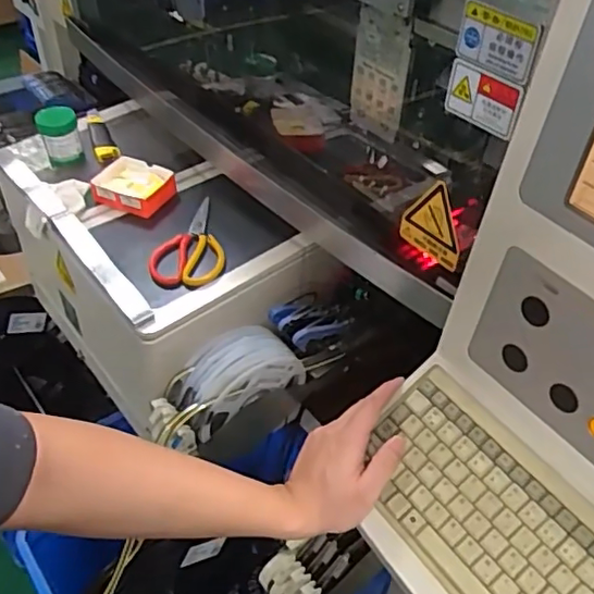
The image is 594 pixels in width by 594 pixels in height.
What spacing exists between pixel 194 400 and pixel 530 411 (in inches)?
18.13

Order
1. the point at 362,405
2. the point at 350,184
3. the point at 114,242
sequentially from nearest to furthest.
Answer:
the point at 362,405 < the point at 114,242 < the point at 350,184

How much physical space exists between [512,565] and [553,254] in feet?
0.81

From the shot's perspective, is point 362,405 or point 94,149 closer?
point 362,405

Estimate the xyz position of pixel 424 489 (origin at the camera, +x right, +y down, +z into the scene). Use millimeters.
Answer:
(111, 167, 545)

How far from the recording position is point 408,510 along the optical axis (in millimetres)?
541

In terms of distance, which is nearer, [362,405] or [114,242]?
[362,405]

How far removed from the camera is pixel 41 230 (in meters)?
1.01

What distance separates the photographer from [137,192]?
40.73 inches

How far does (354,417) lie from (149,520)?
0.20 meters

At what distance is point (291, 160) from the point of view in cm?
107.1

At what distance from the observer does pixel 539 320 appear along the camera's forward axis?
0.49 meters

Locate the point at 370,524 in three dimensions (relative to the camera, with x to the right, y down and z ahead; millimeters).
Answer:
(64, 198, 545)

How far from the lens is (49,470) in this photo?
0.43m

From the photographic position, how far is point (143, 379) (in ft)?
3.67

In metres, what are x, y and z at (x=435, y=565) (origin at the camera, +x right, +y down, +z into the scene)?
(0.114, 0.221, 0.514)

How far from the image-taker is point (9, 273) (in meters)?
1.81

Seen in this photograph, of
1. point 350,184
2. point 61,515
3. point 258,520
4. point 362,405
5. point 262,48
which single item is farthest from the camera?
point 262,48

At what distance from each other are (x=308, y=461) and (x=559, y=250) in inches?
11.27

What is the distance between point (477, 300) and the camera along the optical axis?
0.54m

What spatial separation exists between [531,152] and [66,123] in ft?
2.79

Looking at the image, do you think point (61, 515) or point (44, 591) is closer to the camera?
point (61, 515)

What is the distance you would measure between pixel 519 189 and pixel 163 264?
0.57 m
